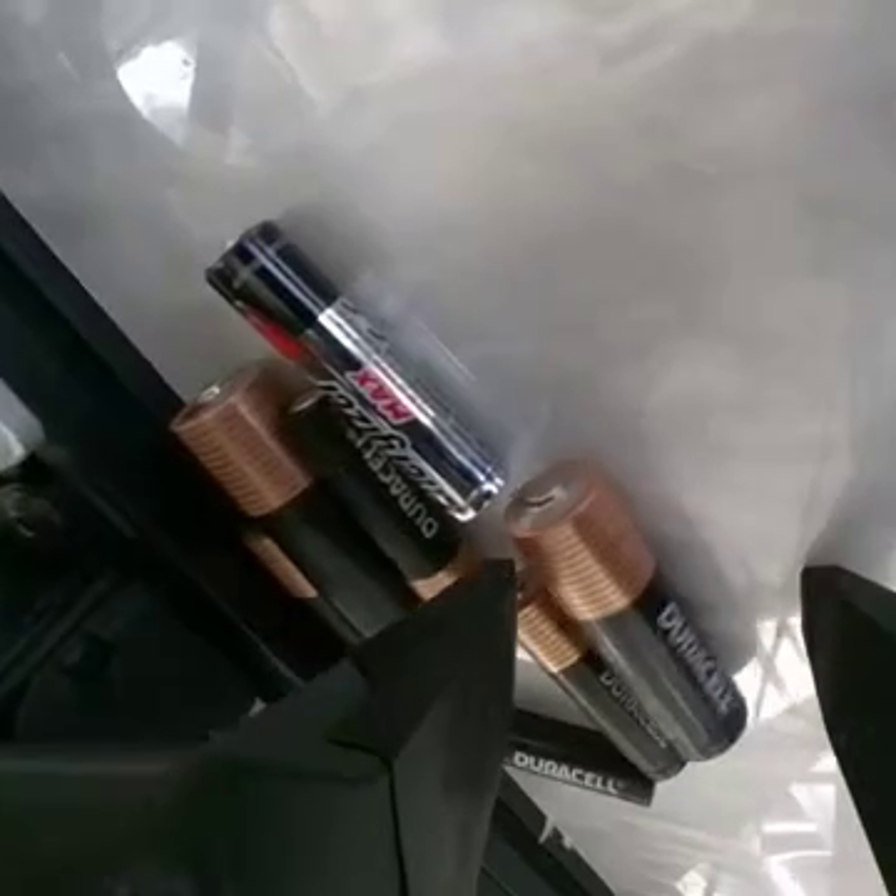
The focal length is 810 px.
- side-to-side offset of the dark frame rail at (100, 359) from fingertips
Roughly is fine. Answer in a sentence.
- The off-center distance of the dark frame rail at (100, 359) from the gripper centerline is 3 inches to the left.
- gripper pushed 1.1 inches where it points... still short of the dark frame rail at (100, 359)?
- no
